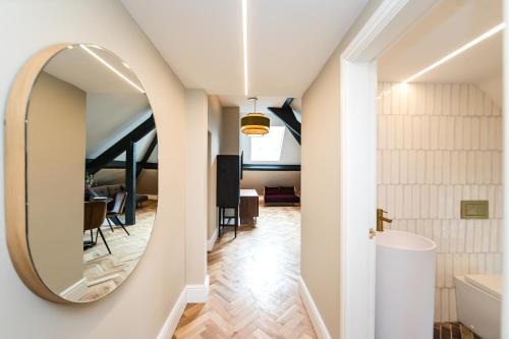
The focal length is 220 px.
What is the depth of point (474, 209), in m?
2.107
